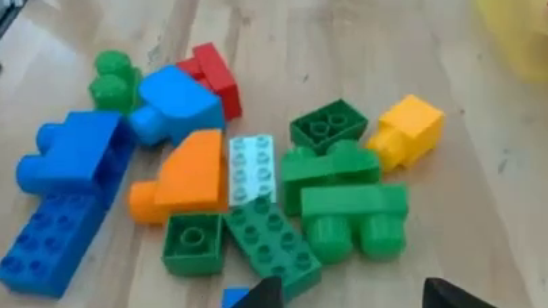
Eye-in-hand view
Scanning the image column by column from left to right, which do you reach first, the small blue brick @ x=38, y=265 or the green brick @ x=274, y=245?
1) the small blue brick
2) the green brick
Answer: 1
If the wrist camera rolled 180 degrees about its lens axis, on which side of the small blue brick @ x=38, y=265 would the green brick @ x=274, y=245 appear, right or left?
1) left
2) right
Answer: 1
